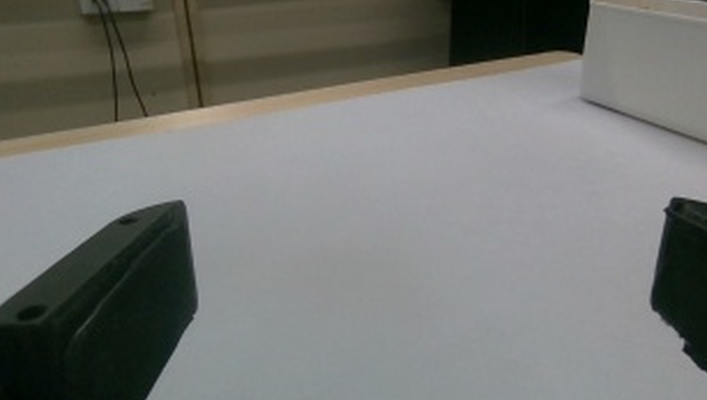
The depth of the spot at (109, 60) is 135 centimeters.
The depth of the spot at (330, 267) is 27 centimeters.
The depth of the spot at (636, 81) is 43 centimeters.
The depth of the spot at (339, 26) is 166 centimeters.
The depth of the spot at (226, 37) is 149 centimeters.
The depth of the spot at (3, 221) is 30 centimeters.
